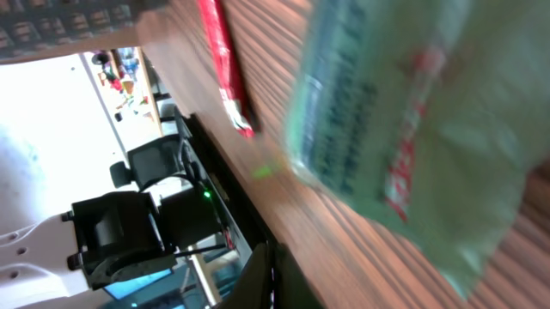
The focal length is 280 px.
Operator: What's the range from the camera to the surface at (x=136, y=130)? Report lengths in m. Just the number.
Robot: 2.411
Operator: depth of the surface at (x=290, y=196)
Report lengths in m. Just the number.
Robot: 0.213
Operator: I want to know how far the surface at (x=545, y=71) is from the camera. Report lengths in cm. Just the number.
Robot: 6.5
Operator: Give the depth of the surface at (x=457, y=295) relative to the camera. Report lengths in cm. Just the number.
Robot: 10.8
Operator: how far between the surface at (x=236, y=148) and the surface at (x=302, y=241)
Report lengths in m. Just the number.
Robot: 0.116
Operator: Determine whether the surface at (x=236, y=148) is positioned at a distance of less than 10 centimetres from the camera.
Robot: no
